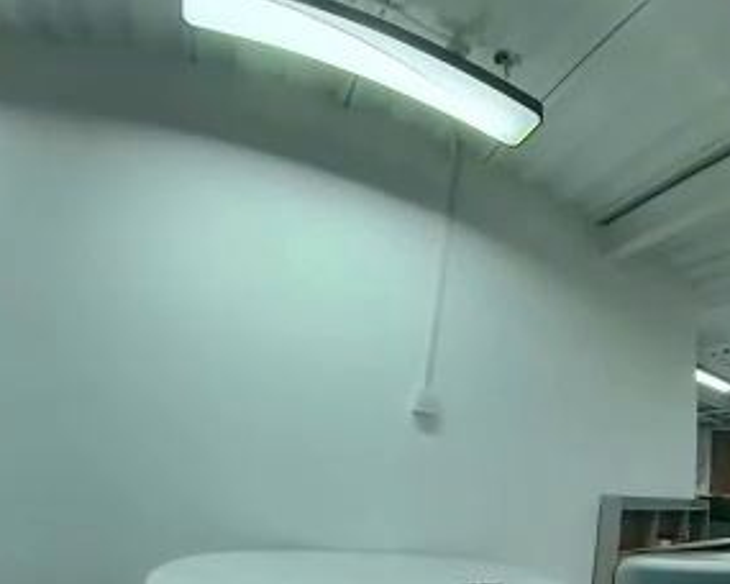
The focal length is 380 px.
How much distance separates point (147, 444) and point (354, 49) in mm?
1326

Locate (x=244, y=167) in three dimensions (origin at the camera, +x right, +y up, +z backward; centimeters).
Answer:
(-46.3, 47.9, -155.1)

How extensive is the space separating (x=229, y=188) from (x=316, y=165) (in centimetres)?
34.7

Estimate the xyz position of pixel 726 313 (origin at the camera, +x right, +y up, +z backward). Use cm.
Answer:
(284.8, 0.6, -229.0)

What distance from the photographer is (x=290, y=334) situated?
136.9 centimetres

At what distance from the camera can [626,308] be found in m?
1.83

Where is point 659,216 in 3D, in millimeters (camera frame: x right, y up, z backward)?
(1380, 453, -1574)

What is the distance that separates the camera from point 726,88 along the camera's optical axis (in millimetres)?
1031

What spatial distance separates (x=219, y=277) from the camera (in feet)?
4.54

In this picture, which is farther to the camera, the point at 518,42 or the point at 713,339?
the point at 713,339

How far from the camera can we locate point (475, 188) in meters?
1.79

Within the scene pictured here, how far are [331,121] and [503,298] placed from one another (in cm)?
106.2

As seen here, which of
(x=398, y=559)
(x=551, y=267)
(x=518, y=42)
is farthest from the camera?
(x=551, y=267)

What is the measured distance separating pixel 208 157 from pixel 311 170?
15.36 inches

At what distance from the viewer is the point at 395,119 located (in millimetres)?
1807

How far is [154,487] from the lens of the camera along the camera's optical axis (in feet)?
3.60

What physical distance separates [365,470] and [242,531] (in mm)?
458

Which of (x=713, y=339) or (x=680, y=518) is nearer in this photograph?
(x=680, y=518)

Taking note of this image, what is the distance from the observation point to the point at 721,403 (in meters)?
3.46

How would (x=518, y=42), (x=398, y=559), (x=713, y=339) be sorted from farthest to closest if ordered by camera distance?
1. (x=713, y=339)
2. (x=518, y=42)
3. (x=398, y=559)

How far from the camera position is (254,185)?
1533 millimetres

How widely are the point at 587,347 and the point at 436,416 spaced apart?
89.8 centimetres
